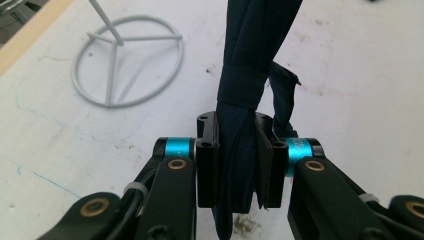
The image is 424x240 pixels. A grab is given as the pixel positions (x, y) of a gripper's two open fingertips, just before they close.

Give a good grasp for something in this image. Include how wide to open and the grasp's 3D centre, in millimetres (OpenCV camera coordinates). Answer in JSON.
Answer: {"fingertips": [[102, 51], [112, 35]], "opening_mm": 26, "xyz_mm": [-131, -96, 270]}

